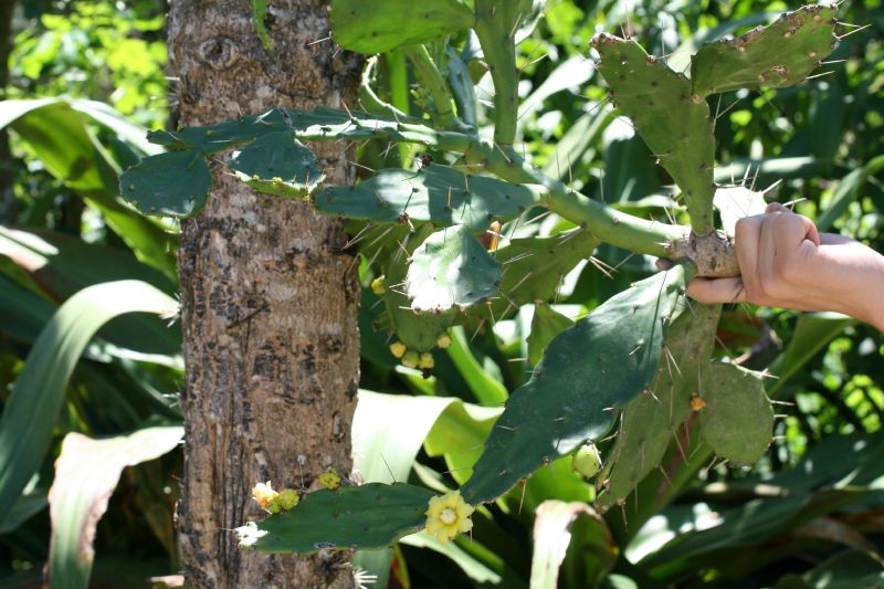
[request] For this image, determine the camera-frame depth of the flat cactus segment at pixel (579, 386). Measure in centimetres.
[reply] Around 136.2 centimetres.
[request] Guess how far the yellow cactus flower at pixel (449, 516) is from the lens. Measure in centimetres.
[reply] Around 132.8 centimetres.
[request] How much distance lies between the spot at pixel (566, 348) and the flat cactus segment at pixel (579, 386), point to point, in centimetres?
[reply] Around 4.5 centimetres.
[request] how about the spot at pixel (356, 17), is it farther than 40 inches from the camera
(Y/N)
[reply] Y.
